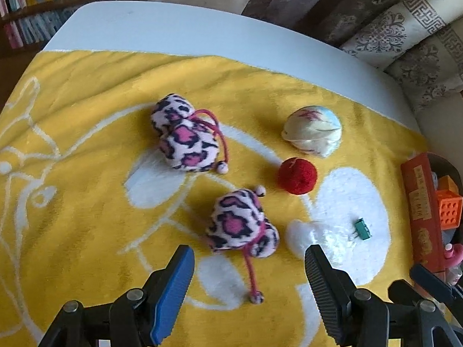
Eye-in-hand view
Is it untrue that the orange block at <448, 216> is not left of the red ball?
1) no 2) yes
1) no
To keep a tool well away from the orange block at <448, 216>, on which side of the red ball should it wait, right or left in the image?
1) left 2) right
1) left
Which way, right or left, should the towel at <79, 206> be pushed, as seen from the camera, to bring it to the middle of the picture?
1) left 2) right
2) right
